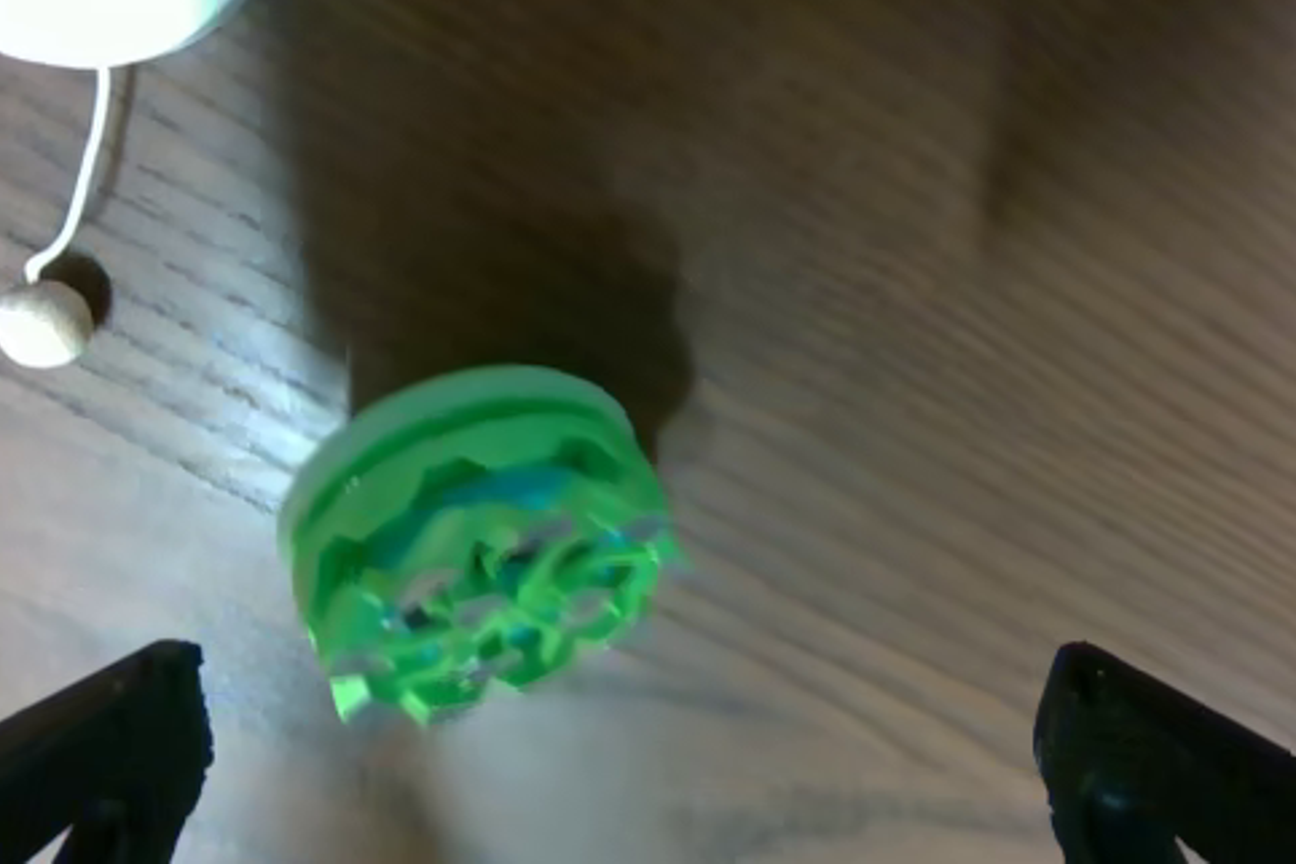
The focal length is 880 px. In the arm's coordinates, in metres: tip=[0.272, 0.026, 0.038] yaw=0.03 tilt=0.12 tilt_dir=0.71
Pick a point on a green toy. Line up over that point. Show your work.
Green toy: at (476, 532)
Where the gripper would land: (591, 585)
Error right in the image: about -0.014 m
Error up in the image: about 0.014 m
Image right, in the arm's axes = (cos(yaw), sin(yaw)) = (cos(0.03), sin(0.03)) = (1.000, 0.030)
Image up, in the arm's axes = (-sin(yaw), cos(yaw)) = (-0.030, 1.000)
Move = error right * image right + error up * image up = -0.014 * (1.000, 0.030) + 0.014 * (-0.030, 1.000) = (-0.014, 0.014) m
New position = tip + move = (0.272, 0.026) + (-0.014, 0.014) = (0.258, 0.040) m
Length of the move = sqrt((-0.014)^2 + 0.014^2) = 0.01980 m
Already lined up (within 0.02 m)? 0.01980 < 0.02, so yes
